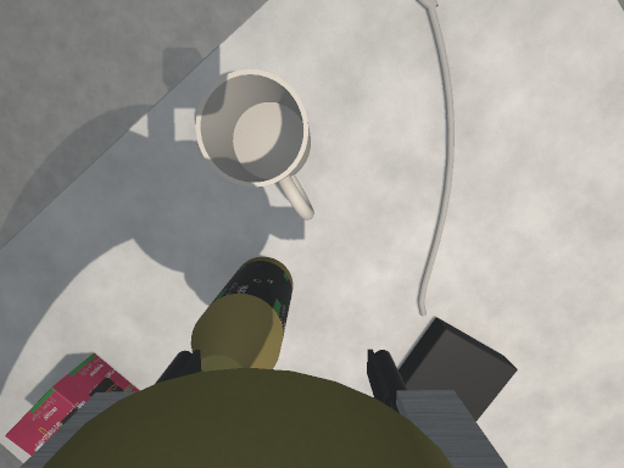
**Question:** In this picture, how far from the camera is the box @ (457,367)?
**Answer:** 29.7cm

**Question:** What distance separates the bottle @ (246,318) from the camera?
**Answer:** 19.0cm

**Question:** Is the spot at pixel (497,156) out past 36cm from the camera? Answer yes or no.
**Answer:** No

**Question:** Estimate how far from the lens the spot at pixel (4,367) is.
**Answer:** 33.3cm

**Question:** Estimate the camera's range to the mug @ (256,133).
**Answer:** 28.0cm

